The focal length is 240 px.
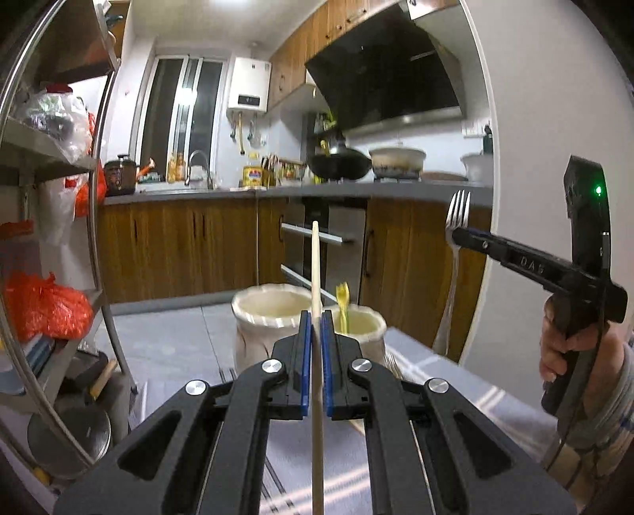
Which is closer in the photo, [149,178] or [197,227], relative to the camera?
[197,227]

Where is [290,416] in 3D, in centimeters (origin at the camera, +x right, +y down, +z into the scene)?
(-0.8, 5.0, 6.6)

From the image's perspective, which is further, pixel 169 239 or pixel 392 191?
pixel 169 239

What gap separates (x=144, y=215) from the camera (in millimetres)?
1213

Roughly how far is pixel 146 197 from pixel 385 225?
135.7cm

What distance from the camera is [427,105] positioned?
90.1cm

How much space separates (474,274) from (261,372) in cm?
51.0

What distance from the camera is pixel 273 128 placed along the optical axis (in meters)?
1.915

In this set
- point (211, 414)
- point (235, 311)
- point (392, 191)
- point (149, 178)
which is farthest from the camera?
point (149, 178)

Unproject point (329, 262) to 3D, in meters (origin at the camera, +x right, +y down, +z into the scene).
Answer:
(0.057, 0.007, 0.918)

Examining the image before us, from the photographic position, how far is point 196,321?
4.459 feet

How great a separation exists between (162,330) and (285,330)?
1.375 meters

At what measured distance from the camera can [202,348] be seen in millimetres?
1104

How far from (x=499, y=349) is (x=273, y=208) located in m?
1.272

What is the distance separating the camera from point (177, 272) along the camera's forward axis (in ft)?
4.614

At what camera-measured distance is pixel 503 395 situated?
0.220 metres

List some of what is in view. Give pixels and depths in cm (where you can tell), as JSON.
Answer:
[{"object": "larger holder", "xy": [270, 317]}, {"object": "wooden chopstick", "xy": [315, 269]}, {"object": "smaller holder", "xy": [362, 323], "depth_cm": 29.1}, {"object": "table", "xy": [455, 380]}, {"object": "wooden cabinets", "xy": [178, 250], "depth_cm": 138.3}, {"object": "yellow utensil", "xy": [342, 303]}]

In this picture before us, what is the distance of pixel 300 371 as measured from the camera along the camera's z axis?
0.077 metres
